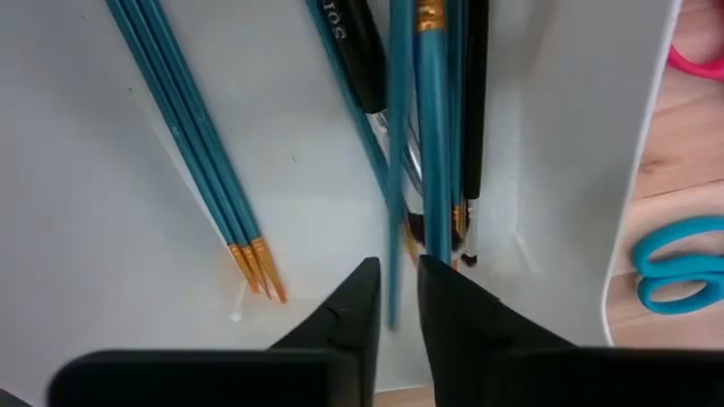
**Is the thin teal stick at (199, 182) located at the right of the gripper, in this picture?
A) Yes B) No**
B)

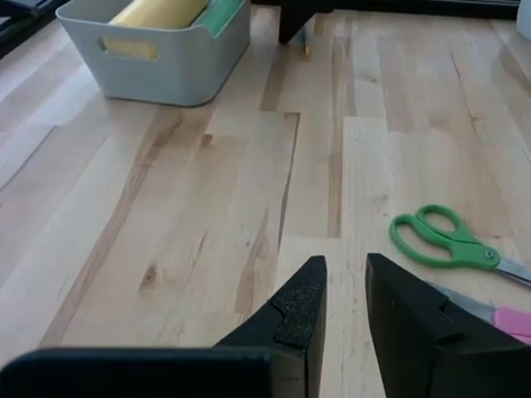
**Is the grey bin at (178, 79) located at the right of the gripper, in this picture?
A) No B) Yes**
A)

